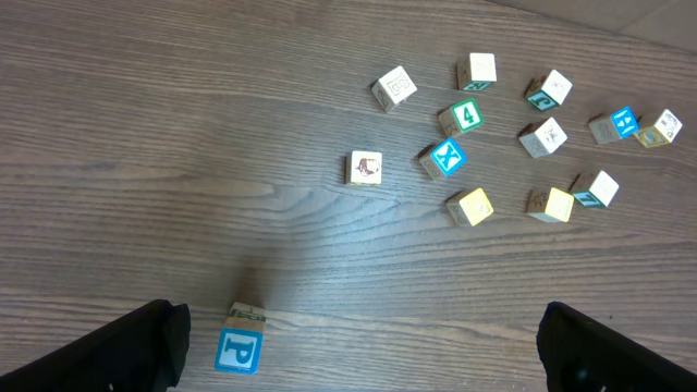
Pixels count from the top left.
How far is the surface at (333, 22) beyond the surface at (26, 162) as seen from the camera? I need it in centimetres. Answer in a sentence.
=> The camera's distance to the surface at (333, 22) is greater than its distance to the surface at (26, 162) by 7.0 centimetres.
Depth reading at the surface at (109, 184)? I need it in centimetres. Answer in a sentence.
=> From the look of it, the surface at (109, 184) is 32.5 centimetres from the camera.
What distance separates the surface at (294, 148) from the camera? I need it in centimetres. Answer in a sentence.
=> From where the picture was taken, the surface at (294, 148) is about 36.2 centimetres away.
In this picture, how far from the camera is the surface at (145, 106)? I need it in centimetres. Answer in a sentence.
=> From the viewpoint of this photo, the surface at (145, 106) is 33.7 centimetres away.
